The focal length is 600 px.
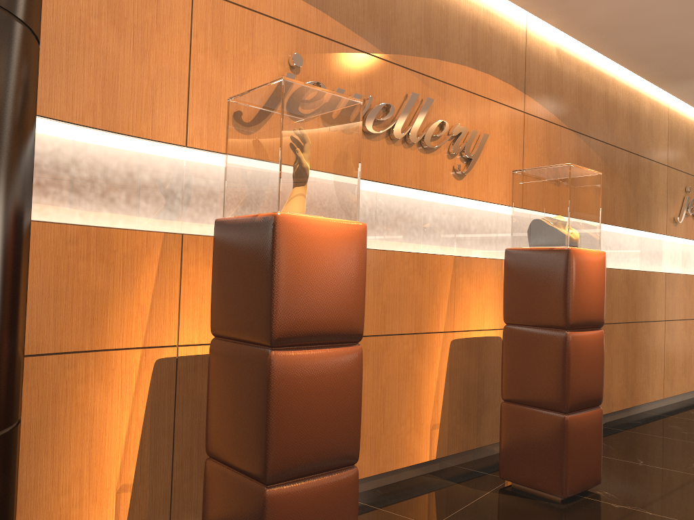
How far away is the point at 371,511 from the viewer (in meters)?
3.28

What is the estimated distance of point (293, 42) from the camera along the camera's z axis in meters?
3.18

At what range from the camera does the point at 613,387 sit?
18.4 ft

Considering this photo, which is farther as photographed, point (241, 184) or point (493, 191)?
point (493, 191)

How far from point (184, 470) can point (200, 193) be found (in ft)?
4.22

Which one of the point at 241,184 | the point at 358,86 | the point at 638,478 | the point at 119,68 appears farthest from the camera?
the point at 638,478

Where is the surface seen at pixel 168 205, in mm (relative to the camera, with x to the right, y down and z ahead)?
(-809, -247, 2724)

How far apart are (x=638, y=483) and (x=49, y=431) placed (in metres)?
3.53

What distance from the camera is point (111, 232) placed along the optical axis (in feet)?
8.32

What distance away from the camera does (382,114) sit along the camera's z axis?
3.62 metres

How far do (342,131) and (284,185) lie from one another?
1.21ft

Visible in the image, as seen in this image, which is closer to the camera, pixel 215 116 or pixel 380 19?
pixel 215 116

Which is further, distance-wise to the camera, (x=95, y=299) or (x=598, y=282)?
(x=598, y=282)

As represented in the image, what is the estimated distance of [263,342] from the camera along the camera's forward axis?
2170 mm

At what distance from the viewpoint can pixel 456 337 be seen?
4.08 m

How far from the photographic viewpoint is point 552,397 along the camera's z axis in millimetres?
3555

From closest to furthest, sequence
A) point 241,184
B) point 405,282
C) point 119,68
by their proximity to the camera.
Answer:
1. point 241,184
2. point 119,68
3. point 405,282

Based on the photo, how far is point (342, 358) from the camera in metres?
2.34

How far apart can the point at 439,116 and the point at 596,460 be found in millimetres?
2388

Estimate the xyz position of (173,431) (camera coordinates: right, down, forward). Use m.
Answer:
(-0.79, 0.78, 2.74)

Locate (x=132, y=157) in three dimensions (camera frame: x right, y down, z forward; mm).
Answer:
(-930, -445, 2605)

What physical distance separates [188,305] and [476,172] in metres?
2.34

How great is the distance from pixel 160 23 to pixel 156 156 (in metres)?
0.60
